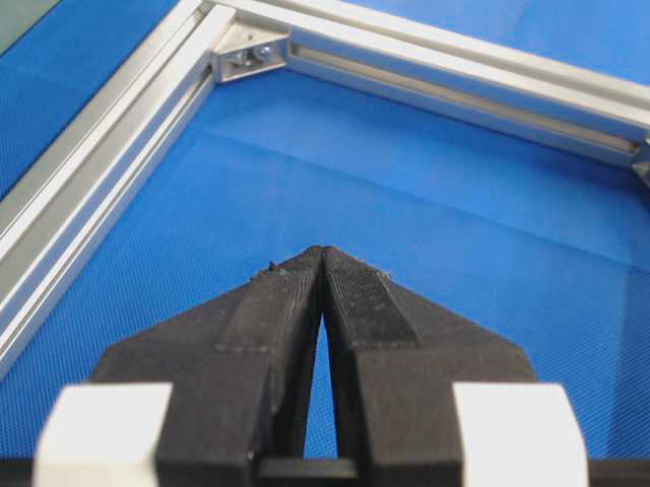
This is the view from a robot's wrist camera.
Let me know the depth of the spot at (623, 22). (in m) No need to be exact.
Approximately 0.38 m.

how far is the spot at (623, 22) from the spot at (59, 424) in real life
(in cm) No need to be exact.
approx 41 cm

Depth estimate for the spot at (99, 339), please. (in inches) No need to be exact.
The depth is 10 in.

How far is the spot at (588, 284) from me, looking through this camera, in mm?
It's 269 mm away.

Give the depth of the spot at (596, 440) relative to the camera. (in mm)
Estimated at 229 mm.

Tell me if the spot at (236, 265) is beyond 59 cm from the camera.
No.

